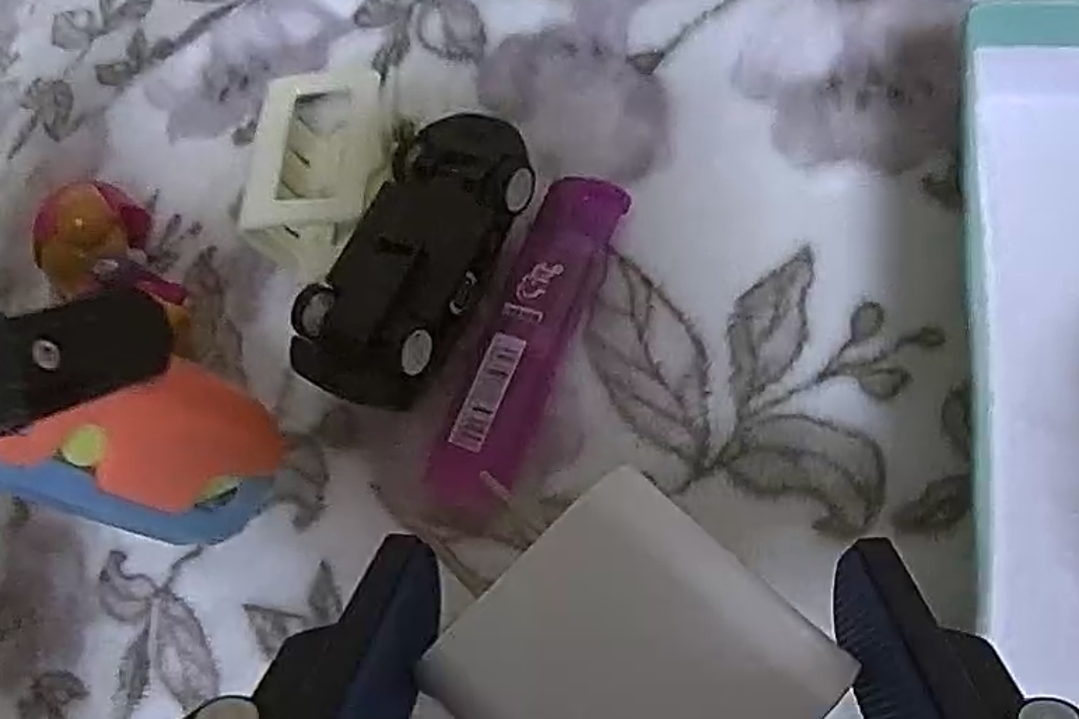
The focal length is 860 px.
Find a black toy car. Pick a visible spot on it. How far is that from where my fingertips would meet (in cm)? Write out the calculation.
Where the fingertips would meet: at (633, 561), depth ≈ 12.9 cm
Black toy car: at (374, 328), depth ≈ 17.9 cm
Ahead = object depth - fingertip depth = 17.9 - 12.9 = 5.0 cm
Right of the fingertips ≈ -5.5 cm
Down from the fingertips ≈ -3.6 cm
Distance = sqrt(ahead^2 + right^2 + down^2) = sqrt(5.0^2 + (-5.5)^2 + (-3.6)^2) = 8.3 cm
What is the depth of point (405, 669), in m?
0.098
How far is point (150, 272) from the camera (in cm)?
22.6
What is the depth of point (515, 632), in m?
0.102
